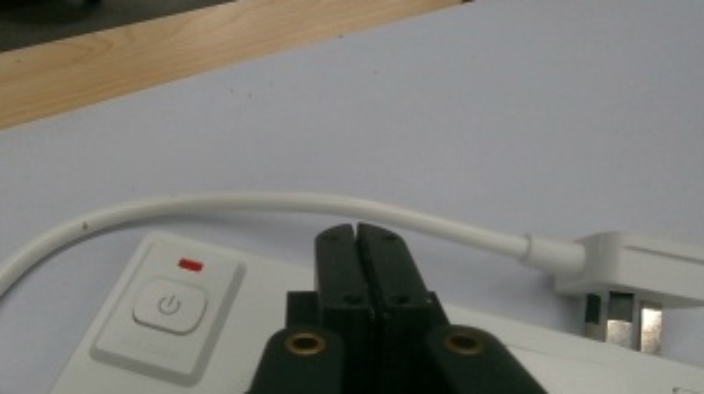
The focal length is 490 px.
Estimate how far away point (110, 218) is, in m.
0.17
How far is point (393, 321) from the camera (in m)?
0.08
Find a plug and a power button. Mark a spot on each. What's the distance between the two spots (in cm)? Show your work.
Plug: at (646, 276), depth ≈ 13.8 cm
Power button: at (171, 301), depth ≈ 12.8 cm
Gap in the image plane ≈ 13.3 cm
Depth gap = 13.8 − 12.8 = 1.0 cm
Straight-line distance = √(gap in the image plane² + depth gap²) = √(13.3² + 1.0²) = 13.3 cm
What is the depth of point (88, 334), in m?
0.12
